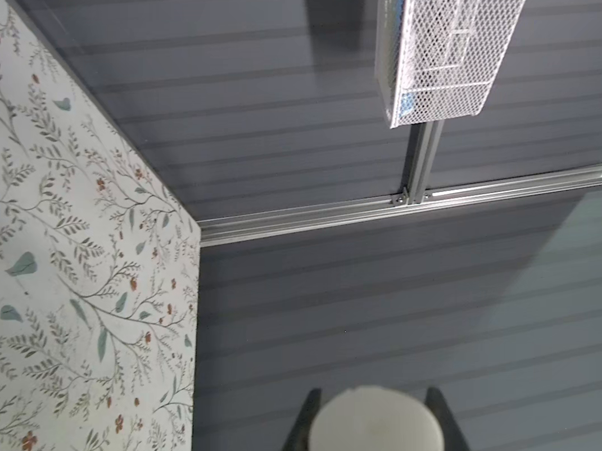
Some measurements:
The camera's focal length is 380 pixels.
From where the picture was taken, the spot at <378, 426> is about 0.073 m away.
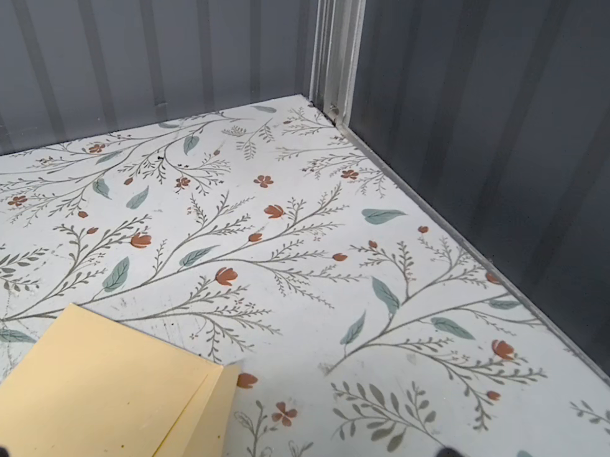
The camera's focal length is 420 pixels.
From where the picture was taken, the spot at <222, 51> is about 0.446 m away.
